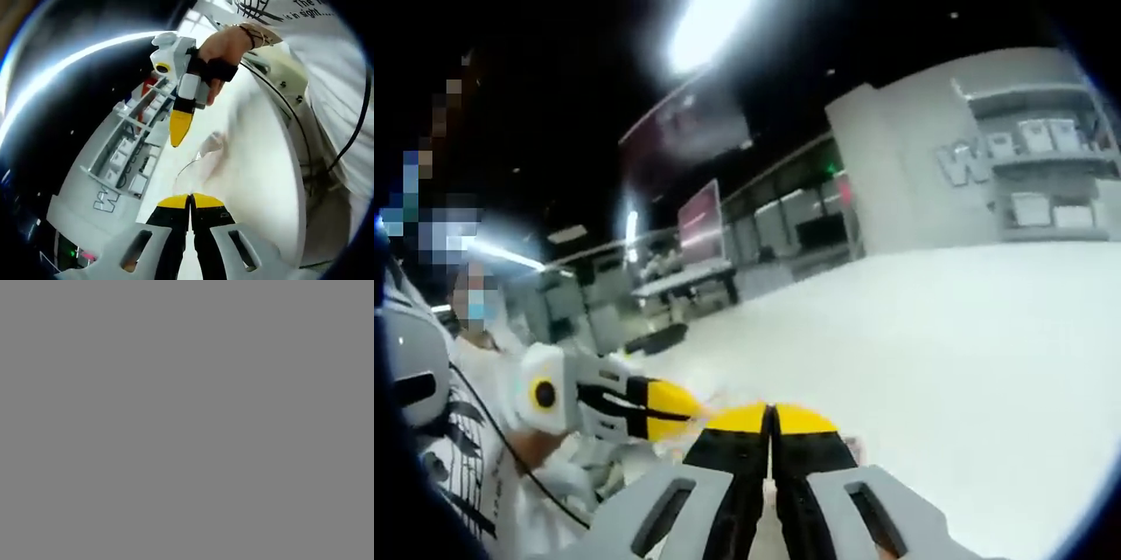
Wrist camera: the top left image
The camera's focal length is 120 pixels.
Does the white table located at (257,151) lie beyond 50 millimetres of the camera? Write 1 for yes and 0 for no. 1
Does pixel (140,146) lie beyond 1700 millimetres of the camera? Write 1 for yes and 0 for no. 1
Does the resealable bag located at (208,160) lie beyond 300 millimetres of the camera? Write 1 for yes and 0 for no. 0
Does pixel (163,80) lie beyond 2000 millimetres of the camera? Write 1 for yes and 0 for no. 1
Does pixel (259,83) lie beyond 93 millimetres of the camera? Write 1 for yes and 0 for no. 1
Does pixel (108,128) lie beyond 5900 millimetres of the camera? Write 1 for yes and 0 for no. 0
